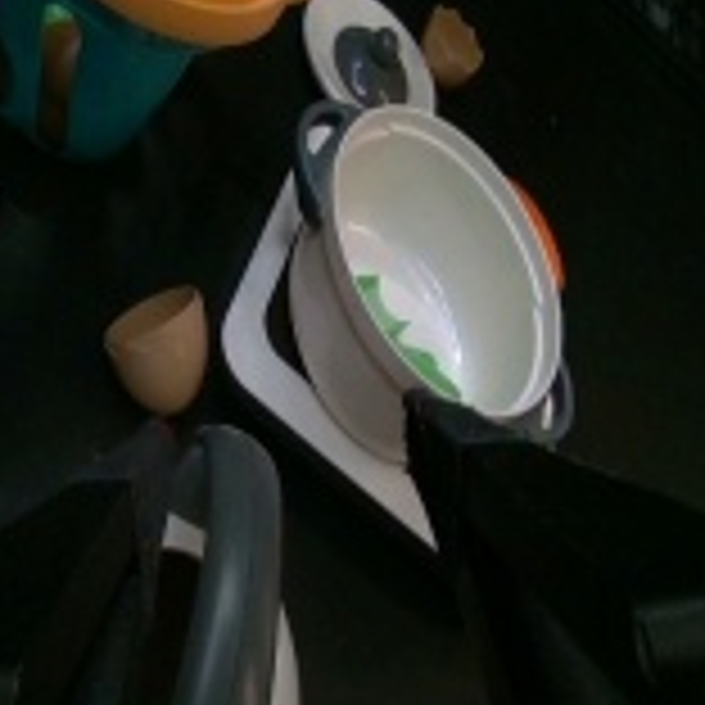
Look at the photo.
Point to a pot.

(436, 250)

